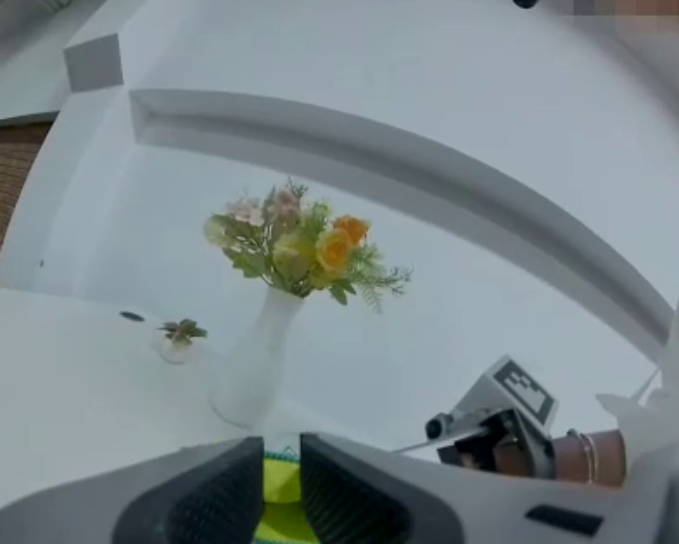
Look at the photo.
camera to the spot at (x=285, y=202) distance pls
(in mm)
About 370 mm from the camera.
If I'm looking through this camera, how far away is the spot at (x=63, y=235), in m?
Its depth is about 0.618 m.
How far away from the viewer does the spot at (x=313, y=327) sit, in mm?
It's 717 mm away.
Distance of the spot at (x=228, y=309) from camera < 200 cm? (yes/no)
yes
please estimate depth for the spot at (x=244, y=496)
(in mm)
73 mm.
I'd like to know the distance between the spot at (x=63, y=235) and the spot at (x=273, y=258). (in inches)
roughly 37.1 in
